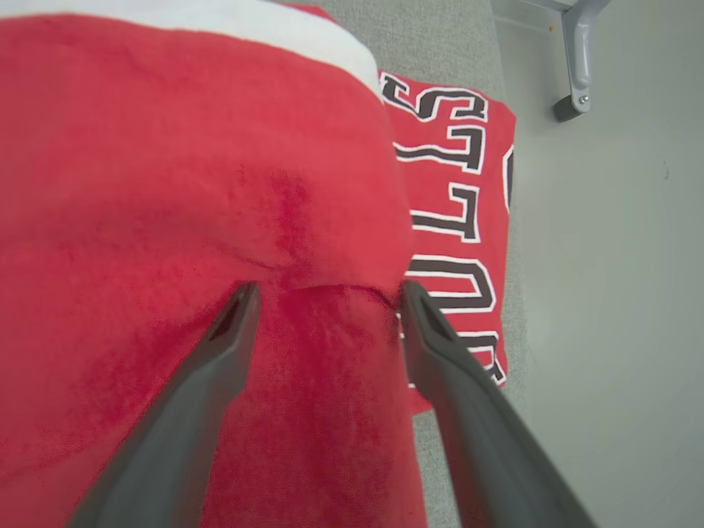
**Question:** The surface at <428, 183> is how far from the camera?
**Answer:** ~17.5 centimeters

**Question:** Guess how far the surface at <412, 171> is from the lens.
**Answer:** ~17.4 centimeters

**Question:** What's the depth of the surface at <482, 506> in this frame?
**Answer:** ~6.1 centimeters

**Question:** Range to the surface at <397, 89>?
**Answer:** ~17.8 centimeters

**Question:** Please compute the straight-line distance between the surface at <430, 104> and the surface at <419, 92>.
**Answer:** ~0.9 centimeters

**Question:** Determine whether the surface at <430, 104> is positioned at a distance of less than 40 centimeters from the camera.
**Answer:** yes

